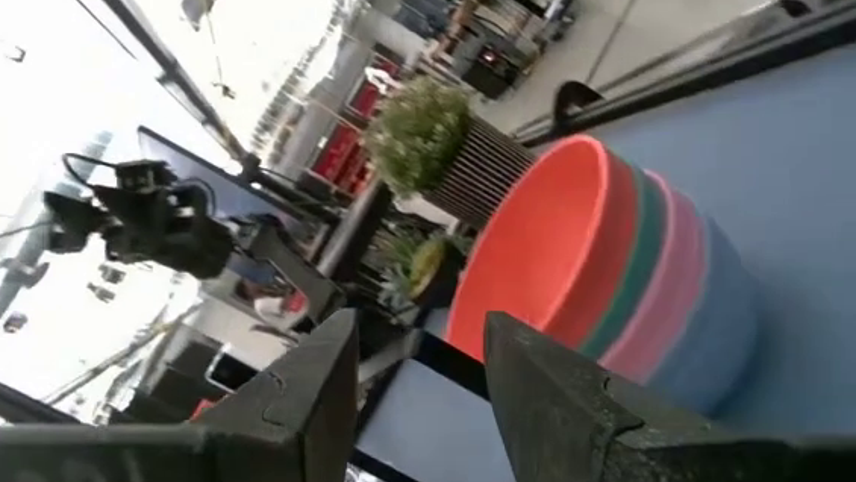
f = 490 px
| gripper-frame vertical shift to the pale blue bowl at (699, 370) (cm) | down: 6.7 |
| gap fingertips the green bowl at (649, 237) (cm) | 13.3 |
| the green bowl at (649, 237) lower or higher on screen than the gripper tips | higher |
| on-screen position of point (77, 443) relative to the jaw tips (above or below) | below |
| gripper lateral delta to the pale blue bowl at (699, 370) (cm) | right: 12.8 |
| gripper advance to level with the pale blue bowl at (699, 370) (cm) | 8.1 |
